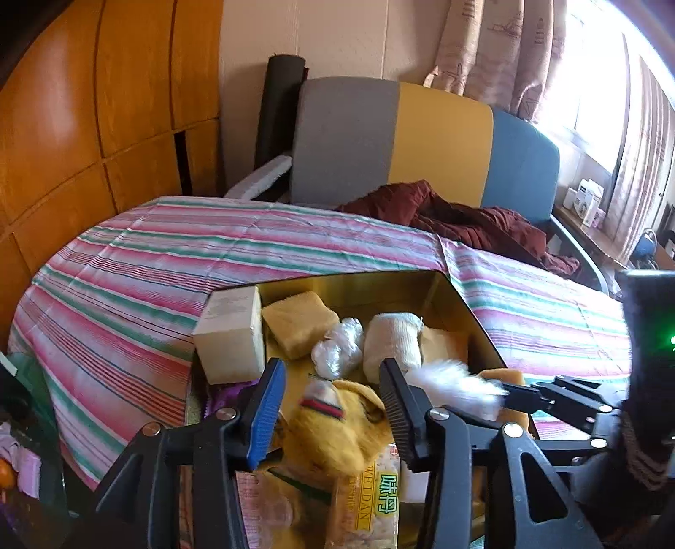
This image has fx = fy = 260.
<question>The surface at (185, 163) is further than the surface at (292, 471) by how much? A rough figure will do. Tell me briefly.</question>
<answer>About 745 mm further away.</answer>
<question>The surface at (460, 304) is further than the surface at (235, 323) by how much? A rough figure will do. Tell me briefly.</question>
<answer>About 74 mm further away.</answer>
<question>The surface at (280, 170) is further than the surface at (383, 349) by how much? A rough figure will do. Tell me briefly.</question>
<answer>About 604 mm further away.</answer>
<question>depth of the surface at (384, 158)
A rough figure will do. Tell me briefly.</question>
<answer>Somewhere near 852 mm.</answer>
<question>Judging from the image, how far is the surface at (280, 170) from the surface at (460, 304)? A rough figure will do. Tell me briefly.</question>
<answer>My estimate is 793 mm.</answer>
